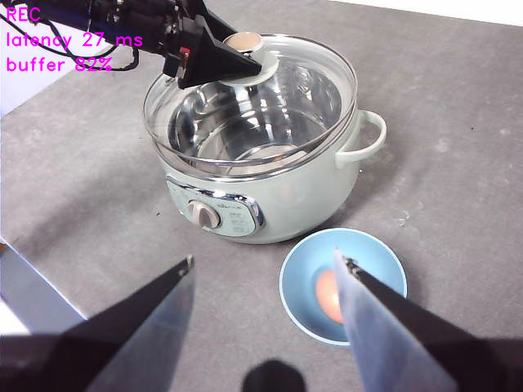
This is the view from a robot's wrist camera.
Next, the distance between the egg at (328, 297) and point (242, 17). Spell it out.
Seventy-one centimetres

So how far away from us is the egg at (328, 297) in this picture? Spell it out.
Thirty-seven centimetres

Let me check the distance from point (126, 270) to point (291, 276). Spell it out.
Twenty-two centimetres

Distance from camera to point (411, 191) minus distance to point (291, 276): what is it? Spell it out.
Nine centimetres

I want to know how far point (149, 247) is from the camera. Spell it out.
Forty-nine centimetres

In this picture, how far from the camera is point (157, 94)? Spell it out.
Forty-five centimetres

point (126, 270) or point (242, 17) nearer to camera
Point (126, 270)

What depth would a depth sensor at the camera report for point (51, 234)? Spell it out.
Fifty-three centimetres

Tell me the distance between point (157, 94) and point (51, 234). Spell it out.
Twenty-six centimetres

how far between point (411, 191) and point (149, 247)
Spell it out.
Thirty-five centimetres

